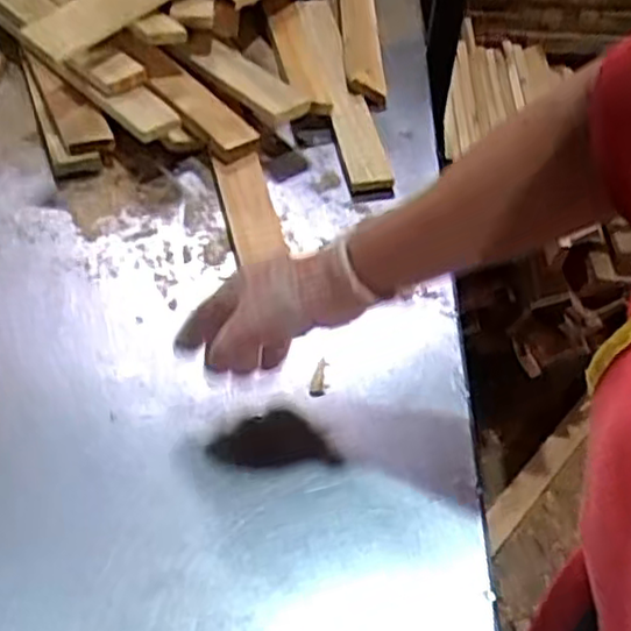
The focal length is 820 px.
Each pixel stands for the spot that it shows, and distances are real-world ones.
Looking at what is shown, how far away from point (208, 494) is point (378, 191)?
0.42 meters

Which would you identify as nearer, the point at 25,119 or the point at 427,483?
the point at 427,483

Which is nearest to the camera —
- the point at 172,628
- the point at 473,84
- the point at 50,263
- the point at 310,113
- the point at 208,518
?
the point at 172,628

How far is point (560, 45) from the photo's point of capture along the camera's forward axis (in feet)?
7.32

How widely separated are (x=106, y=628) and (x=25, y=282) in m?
0.37

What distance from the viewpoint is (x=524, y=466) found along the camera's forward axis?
159.3cm

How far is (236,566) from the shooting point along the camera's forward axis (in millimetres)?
615

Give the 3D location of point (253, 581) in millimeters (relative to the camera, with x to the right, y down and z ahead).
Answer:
(-45, 194, 606)

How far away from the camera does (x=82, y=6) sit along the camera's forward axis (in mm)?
904

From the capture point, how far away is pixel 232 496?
656 millimetres

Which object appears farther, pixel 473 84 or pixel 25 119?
pixel 473 84

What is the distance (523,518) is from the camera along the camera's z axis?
1.50 meters

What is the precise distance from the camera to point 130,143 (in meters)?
0.94

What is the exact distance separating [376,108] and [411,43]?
7.52 inches

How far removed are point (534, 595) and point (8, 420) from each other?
1063 mm

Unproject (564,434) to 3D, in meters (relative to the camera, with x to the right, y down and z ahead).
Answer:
(0.496, 0.238, 1.625)

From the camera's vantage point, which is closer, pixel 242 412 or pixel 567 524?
pixel 242 412

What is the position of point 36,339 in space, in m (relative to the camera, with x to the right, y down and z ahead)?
(-0.255, 0.022, 0.767)

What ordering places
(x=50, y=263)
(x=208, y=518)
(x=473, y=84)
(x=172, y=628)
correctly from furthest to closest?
(x=473, y=84) > (x=50, y=263) > (x=208, y=518) > (x=172, y=628)

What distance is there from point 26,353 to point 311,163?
15.77 inches

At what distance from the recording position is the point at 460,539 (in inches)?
24.87

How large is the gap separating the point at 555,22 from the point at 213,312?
194.6cm

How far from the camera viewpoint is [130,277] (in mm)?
826
